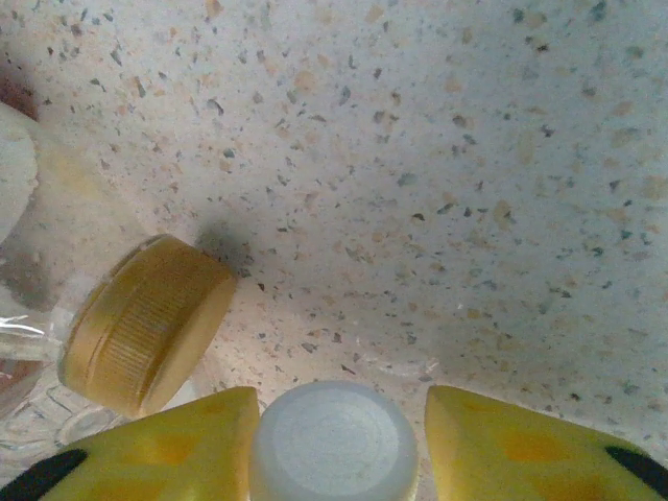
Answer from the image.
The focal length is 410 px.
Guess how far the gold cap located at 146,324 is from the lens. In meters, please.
It's roughly 0.078 m from the lens.
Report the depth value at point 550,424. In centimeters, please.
Roughly 7.0 cm.
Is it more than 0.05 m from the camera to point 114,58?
yes
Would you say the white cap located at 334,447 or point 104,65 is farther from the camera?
Point 104,65, it's more distant.
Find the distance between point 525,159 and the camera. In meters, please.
About 0.073 m.
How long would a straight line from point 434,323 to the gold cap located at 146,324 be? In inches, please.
It comes to 2.4 in.
